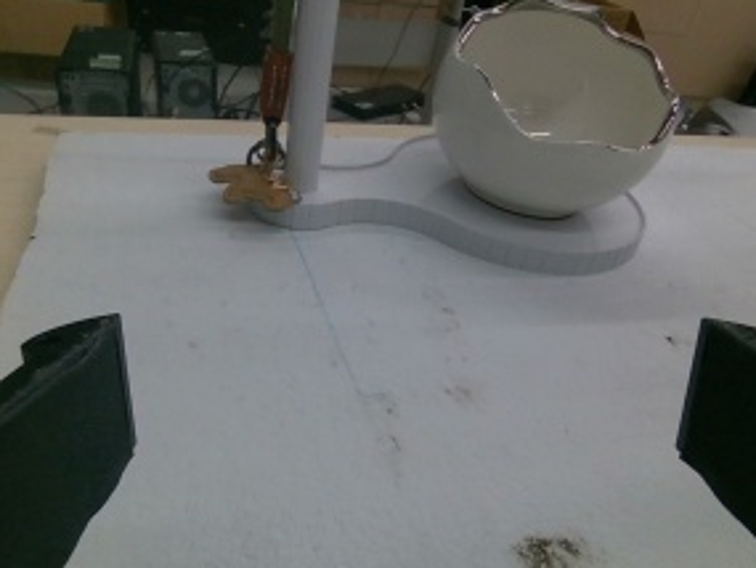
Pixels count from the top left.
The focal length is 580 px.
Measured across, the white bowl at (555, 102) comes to 12.5 cm.
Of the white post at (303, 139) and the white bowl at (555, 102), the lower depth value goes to the white post.
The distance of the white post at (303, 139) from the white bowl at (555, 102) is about 18.2 cm.
